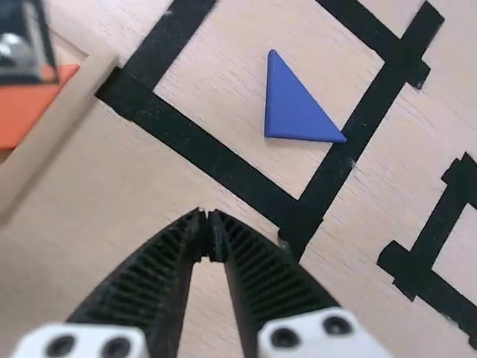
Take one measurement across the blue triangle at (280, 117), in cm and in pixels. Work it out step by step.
Physical span ≈ 3.3 cm
Edges: (264, 131), (310, 94)
Span in pixels = √((310 - 264)² + (131 - 94)²) = 59 px
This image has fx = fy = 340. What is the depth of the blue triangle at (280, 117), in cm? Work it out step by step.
Distance from the camera = focal length × physical span / span in pixels = 340 × 3.3 / 59 = 19.0 cm
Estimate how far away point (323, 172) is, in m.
0.198
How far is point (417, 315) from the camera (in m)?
0.207
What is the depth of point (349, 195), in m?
0.201
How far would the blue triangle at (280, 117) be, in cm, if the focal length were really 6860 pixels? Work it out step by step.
Distance from the camera = focal length × physical span / span in pixels = 6860 × 3.3 / 59 = 383.7 cm
